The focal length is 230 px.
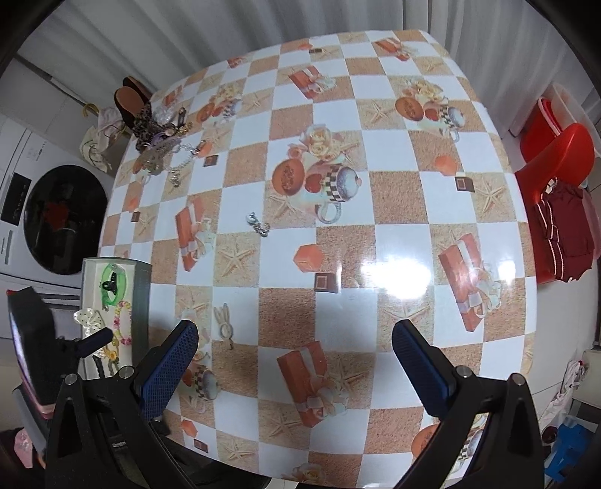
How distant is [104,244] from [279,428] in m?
0.46

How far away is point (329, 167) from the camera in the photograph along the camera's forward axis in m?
0.26

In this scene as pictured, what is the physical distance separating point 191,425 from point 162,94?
73.5 cm

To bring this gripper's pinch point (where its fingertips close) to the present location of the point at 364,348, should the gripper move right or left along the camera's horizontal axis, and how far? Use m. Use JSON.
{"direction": "right", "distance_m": 0.070}

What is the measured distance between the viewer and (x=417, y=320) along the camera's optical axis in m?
0.20

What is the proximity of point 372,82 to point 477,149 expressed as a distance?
18.9 cm

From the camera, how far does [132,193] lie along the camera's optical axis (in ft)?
1.18

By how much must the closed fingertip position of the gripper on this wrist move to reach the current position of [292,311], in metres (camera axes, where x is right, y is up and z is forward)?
(-0.003, -0.021, 0.112)

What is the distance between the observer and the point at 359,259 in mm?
233

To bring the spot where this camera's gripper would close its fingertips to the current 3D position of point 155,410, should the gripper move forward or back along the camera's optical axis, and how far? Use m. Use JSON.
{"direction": "back", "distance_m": 0.069}

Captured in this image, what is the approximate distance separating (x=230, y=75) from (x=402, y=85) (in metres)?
0.34

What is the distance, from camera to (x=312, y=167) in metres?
0.27

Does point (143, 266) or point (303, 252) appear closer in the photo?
point (303, 252)

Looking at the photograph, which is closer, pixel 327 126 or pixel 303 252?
pixel 303 252

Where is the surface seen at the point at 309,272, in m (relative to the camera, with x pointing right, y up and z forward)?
(0.016, -0.017, 0.244)

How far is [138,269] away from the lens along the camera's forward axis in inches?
10.92

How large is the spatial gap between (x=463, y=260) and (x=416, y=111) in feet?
0.70

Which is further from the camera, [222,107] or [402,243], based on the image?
[222,107]

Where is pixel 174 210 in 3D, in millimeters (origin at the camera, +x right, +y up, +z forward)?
(-183, 71, 315)

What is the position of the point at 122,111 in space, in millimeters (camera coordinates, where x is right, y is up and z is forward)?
(-680, 574, 585)

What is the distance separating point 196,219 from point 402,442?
0.39 meters

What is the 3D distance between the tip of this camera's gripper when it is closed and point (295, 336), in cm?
11.6

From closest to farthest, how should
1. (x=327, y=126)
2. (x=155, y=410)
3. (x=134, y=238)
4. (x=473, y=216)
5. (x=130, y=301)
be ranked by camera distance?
(x=155, y=410) < (x=473, y=216) < (x=327, y=126) < (x=130, y=301) < (x=134, y=238)

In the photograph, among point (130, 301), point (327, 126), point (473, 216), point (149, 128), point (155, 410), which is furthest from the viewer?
point (149, 128)

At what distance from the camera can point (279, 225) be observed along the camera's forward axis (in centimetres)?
26.3

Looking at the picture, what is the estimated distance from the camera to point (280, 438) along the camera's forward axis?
21.3cm

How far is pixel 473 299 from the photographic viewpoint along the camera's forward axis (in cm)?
18.9
